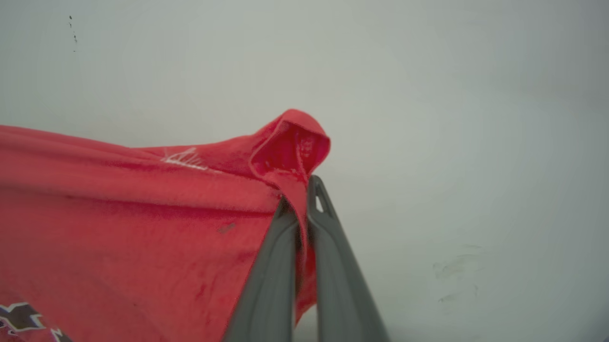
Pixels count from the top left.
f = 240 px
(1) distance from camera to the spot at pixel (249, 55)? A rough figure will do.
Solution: 14 inches
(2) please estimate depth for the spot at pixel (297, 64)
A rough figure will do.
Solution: 14 inches
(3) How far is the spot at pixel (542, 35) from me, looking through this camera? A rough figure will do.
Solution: 15 inches
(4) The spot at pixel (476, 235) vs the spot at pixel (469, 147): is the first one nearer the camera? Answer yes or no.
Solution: no
